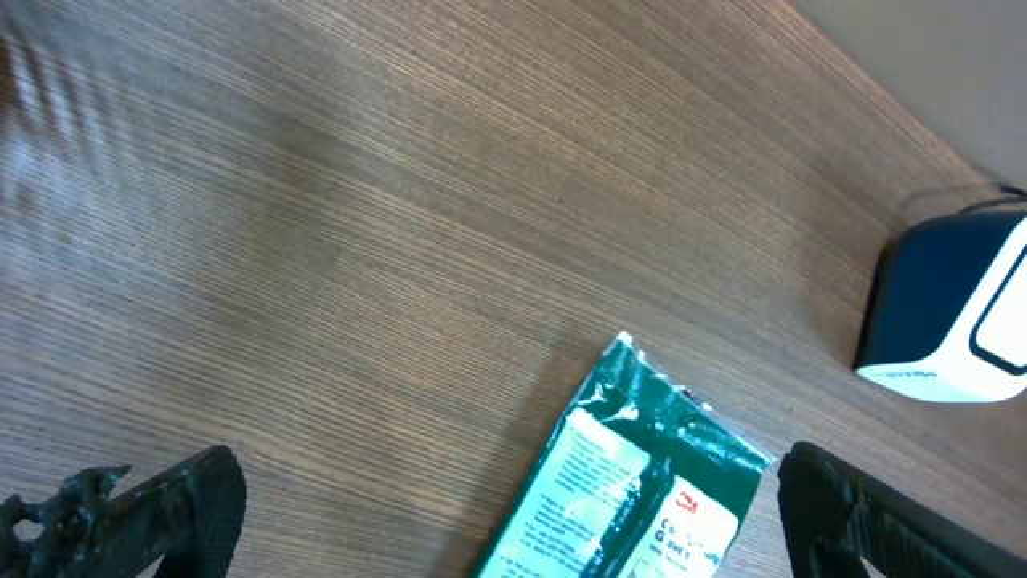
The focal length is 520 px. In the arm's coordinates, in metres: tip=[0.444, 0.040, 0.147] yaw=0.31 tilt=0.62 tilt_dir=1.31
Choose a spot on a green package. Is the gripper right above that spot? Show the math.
Green package: pixel (636, 495)
Where the gripper would land: (387, 380)
Offset right in the picture ≈ 0.129 m
Offset up in the picture ≈ -0.063 m
Picture right, in the arm's axes = (cos(yaw), sin(yaw)) = (cos(0.31), sin(0.31)) = (0.952, 0.305)
Picture up, in the arm's axes = (-sin(yaw), cos(yaw)) = (-0.305, 0.952)
Move = offset right * picture right + offset up * picture up = 0.129 * (0.952, 0.305) + (-0.063) * (-0.305, 0.952) = (0.142, -0.021) m
New position = tip + move = (0.444, 0.040) + (0.142, -0.021) = (0.586, 0.019) m
Distance to move = sqrt(0.142^2 + (-0.021)^2) = 0.144 m
Lined up (within 0.02 m)? 0.144 >= 0.02, so no
